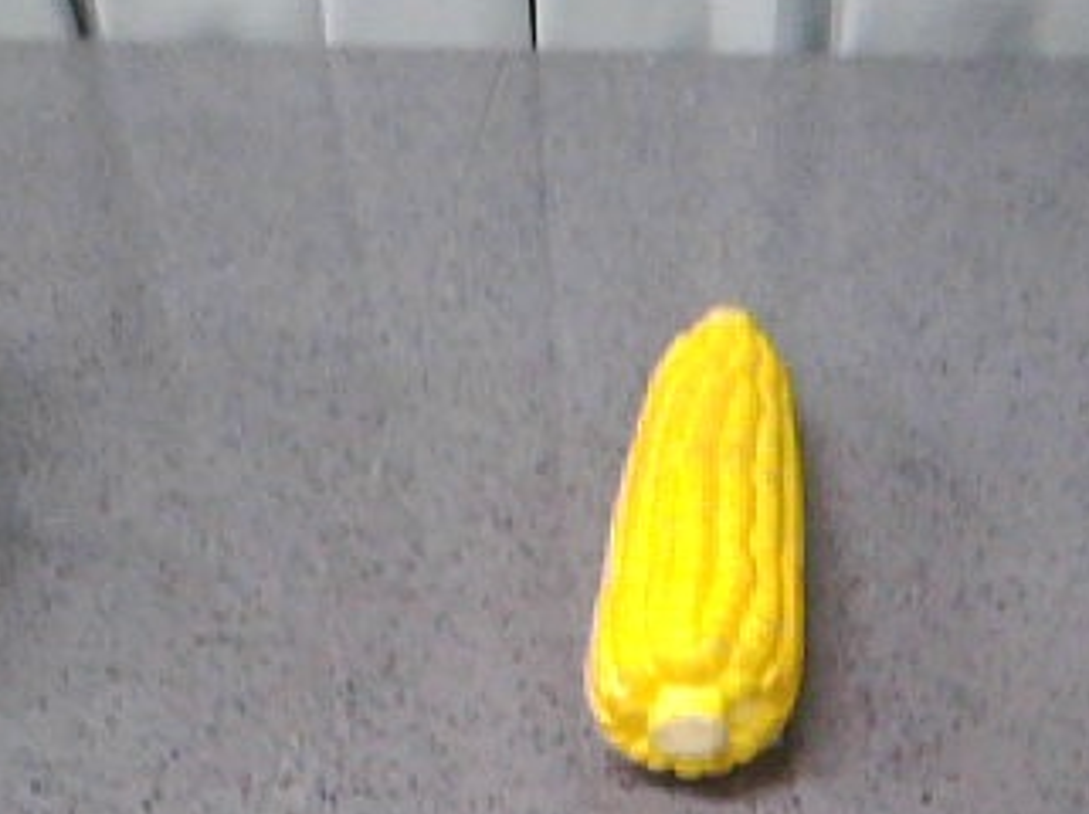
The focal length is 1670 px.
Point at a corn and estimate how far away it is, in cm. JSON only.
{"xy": [693, 663], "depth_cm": 37.1}
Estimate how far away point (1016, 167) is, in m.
0.63
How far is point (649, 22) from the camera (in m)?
0.70
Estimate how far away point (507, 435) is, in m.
0.51
